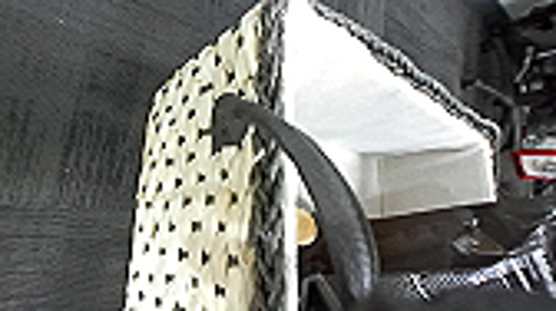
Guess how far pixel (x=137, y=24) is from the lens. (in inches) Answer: Measured from the camera, pixel (x=137, y=24) is 22.9 inches away.
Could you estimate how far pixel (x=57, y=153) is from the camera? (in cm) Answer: The camera is separated from pixel (x=57, y=153) by 50.2 centimetres.
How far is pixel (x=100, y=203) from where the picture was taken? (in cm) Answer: Pixel (x=100, y=203) is at a depth of 54.1 centimetres.
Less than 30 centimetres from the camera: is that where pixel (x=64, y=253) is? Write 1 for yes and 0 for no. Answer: 0
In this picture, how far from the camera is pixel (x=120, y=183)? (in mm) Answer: From where the picture was taken, pixel (x=120, y=183) is about 562 millimetres away.
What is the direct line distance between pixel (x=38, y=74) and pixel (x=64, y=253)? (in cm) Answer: The real-world distance between pixel (x=38, y=74) and pixel (x=64, y=253) is approximately 30.4 centimetres.
